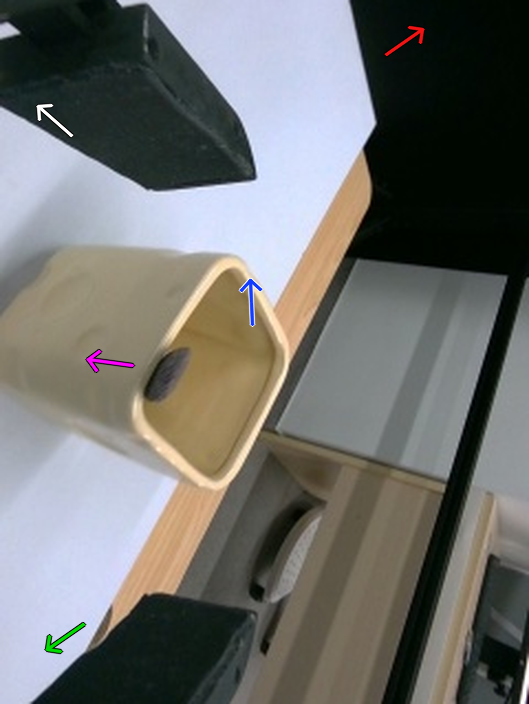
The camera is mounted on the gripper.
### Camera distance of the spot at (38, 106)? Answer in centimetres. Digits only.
7

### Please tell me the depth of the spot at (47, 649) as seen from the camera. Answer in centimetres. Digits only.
28

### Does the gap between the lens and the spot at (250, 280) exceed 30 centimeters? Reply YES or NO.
NO

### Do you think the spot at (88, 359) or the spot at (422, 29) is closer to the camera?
spot at (88, 359)

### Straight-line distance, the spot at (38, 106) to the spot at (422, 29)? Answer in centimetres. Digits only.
136

